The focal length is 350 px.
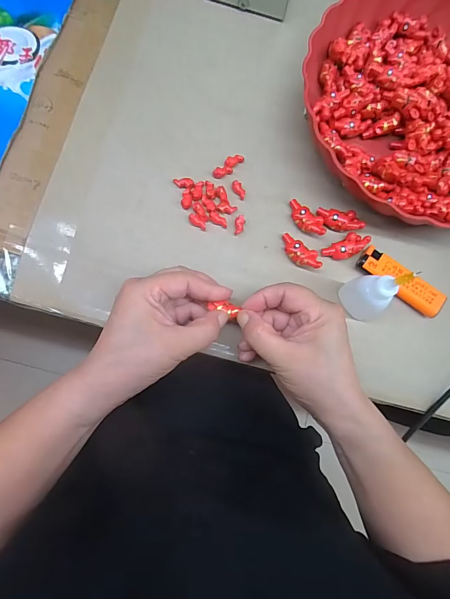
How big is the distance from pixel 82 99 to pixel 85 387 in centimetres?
26.6

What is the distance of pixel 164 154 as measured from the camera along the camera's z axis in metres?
0.320

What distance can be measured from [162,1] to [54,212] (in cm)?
24.1

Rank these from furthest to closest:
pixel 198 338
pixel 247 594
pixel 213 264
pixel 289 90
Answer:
1. pixel 289 90
2. pixel 213 264
3. pixel 198 338
4. pixel 247 594

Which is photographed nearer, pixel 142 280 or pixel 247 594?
pixel 247 594

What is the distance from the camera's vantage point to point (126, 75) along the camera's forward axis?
1.080ft

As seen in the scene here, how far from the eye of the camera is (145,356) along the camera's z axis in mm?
238

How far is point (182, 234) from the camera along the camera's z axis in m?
0.311

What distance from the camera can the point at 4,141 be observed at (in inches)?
12.12

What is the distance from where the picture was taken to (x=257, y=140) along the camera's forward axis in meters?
0.335

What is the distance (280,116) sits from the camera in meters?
0.340

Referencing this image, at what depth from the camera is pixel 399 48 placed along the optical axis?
1.159 feet

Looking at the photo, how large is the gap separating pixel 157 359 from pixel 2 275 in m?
0.165

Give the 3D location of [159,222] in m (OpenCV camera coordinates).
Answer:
(-0.058, -0.069, 0.311)

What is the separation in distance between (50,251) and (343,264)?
0.258 metres

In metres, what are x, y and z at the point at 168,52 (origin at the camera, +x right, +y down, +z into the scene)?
(-0.054, -0.236, 0.335)

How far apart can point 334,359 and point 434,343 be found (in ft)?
0.439

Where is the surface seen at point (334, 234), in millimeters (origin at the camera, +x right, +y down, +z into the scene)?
(101, -60, 323)

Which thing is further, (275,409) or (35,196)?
(275,409)

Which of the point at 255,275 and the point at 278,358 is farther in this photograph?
the point at 255,275

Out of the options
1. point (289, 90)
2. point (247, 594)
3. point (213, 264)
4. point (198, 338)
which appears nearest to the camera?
point (247, 594)

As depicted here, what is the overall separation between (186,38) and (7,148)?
19.7 cm

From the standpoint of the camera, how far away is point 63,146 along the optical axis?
317mm
